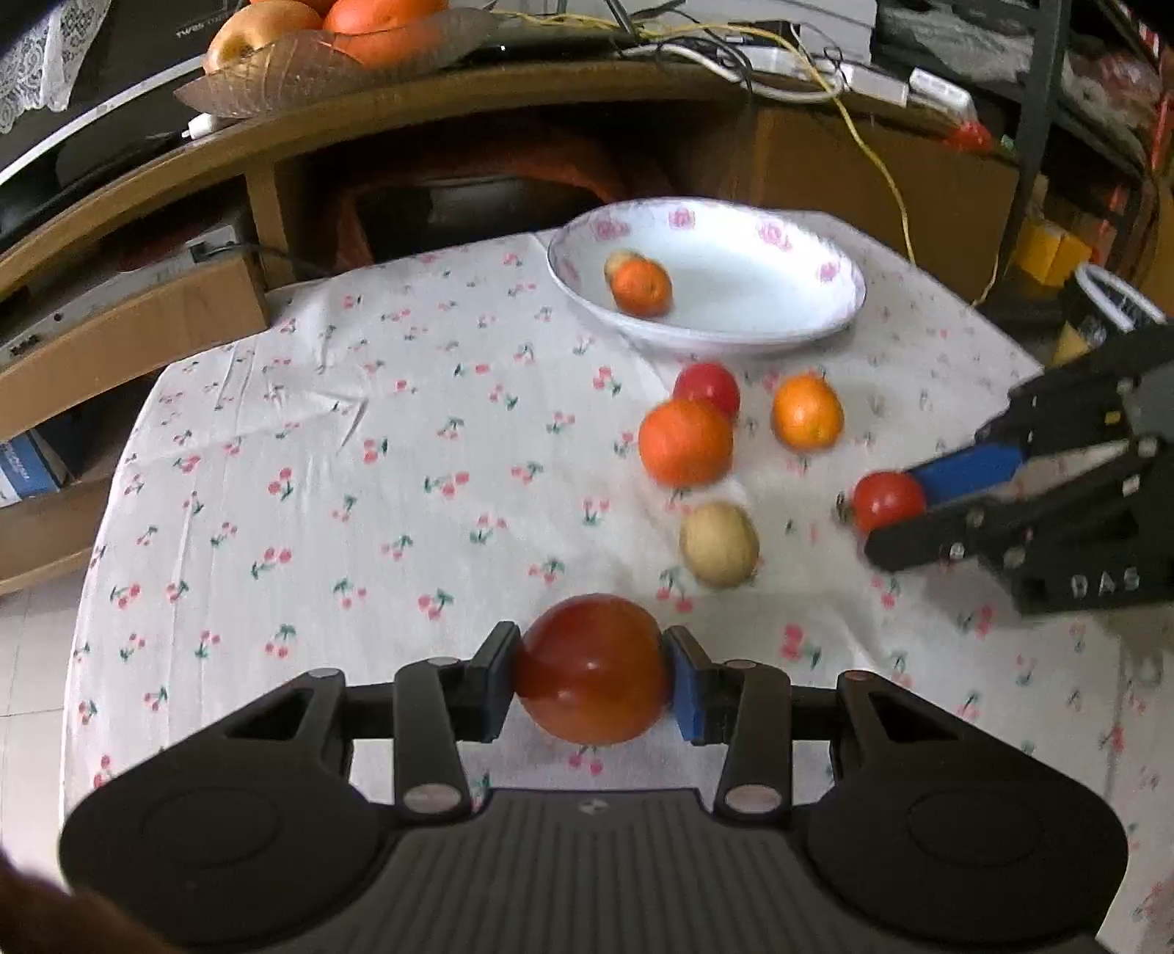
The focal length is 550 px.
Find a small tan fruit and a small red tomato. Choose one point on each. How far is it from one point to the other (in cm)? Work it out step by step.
Small tan fruit: pixel (719, 538), depth ≈ 17.4 cm
Small red tomato: pixel (706, 382), depth ≈ 22.2 cm
Gap across the image ≈ 6.3 cm
Depth gap = 22.2 − 17.4 = 4.8 cm
Distance = √(gap across the image² + depth gap²) = √(6.3² + 4.8²) = 7.9 cm
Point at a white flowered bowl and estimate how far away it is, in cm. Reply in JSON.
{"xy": [760, 282], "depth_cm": 31.3}
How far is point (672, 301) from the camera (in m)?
0.296
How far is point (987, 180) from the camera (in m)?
0.449
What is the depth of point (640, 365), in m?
0.266
